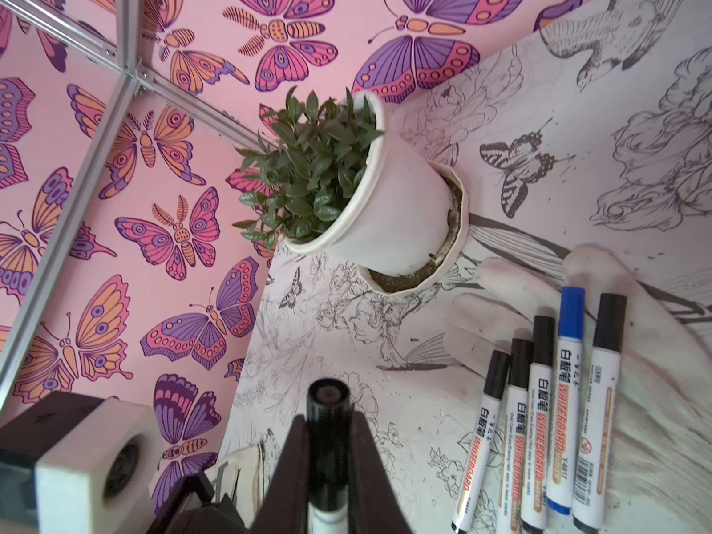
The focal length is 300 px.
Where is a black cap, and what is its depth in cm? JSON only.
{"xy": [611, 306], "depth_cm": 19.3}
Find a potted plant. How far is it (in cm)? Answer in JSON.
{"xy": [359, 199], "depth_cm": 24.9}
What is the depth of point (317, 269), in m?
0.54
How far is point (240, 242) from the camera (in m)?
0.74
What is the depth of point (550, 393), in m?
0.21
